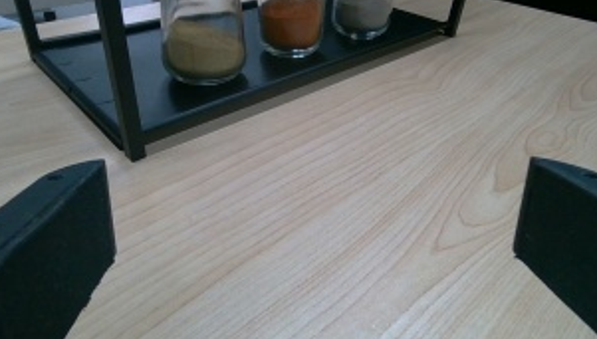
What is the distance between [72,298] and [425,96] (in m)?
0.368

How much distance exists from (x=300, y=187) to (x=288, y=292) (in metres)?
0.083

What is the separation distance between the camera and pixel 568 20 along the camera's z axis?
0.629 meters

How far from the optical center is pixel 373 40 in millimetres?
479

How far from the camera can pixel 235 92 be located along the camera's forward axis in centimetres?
35.6

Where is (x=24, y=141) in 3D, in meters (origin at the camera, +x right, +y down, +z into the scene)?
(-0.200, -0.020, 0.299)

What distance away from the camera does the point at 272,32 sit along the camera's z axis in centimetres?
40.8

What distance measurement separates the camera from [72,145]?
29.9 cm

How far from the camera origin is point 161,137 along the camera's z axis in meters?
0.310

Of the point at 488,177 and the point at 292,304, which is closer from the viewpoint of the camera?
the point at 292,304

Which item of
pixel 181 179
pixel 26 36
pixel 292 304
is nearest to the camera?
pixel 292 304

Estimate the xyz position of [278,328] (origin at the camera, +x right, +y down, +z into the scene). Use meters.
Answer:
(-0.009, 0.072, 0.199)

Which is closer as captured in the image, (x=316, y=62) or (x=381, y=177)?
(x=381, y=177)

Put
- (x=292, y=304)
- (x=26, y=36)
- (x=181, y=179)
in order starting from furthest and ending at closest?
(x=26, y=36), (x=181, y=179), (x=292, y=304)

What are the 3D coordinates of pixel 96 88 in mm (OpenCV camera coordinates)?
(-167, -67, 342)

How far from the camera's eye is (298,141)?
325 mm

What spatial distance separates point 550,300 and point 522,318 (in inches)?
0.81

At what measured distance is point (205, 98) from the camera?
345 millimetres

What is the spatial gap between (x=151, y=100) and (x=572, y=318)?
0.988ft

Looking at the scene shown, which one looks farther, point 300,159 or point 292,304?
point 300,159

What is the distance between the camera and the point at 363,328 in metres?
0.202

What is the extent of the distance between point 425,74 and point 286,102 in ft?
0.518

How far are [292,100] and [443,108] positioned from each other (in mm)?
131
